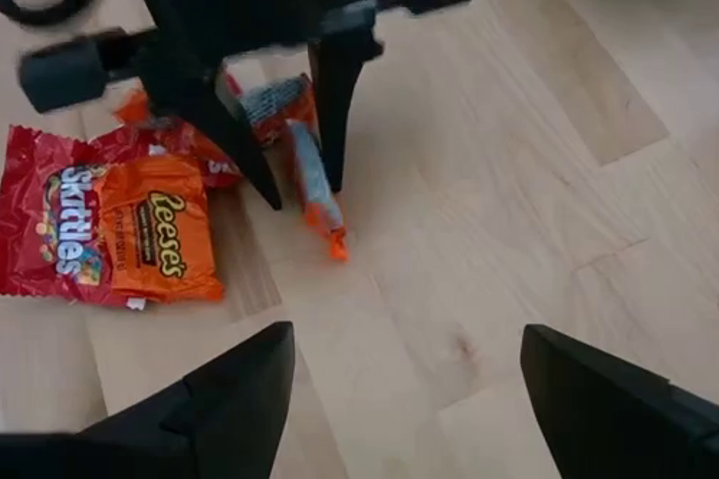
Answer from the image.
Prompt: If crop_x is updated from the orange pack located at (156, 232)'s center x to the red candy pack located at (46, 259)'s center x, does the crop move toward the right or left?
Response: left

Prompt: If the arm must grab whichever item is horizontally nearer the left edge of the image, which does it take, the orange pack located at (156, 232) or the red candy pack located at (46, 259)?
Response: the red candy pack

